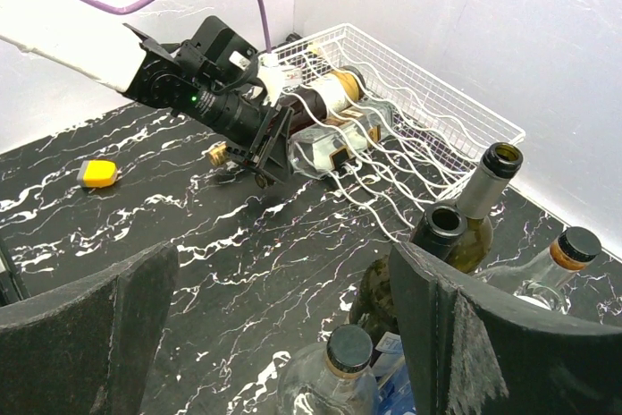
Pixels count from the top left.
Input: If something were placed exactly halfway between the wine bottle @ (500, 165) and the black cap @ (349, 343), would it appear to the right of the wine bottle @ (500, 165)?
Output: no
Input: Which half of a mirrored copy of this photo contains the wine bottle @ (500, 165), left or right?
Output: left
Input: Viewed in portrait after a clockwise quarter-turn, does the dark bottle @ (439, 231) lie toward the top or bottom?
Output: bottom
